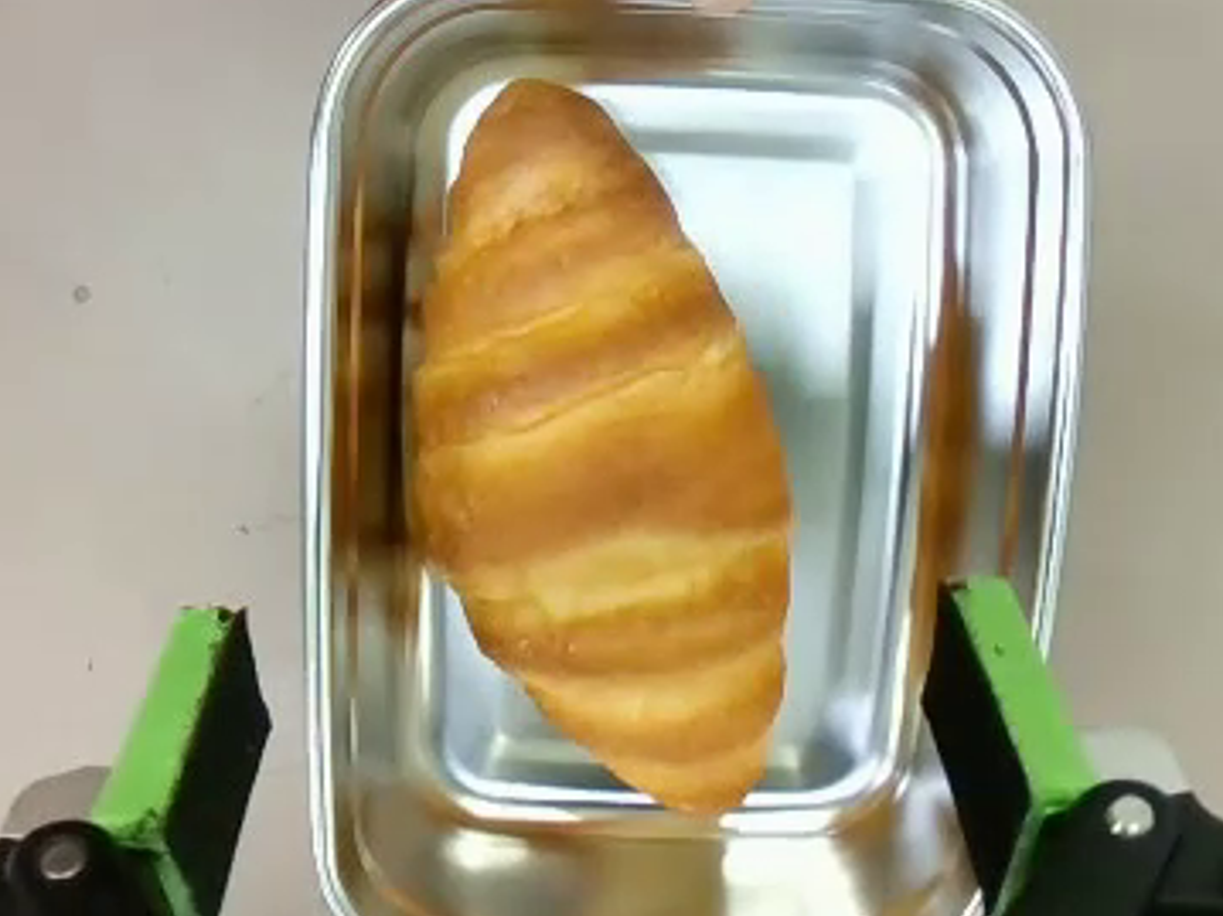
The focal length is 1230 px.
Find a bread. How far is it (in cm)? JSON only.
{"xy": [594, 437], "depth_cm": 20.5}
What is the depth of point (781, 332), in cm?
25.1
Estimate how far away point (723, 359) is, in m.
0.21
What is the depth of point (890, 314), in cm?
24.9
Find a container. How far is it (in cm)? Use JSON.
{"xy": [369, 573], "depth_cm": 22.1}
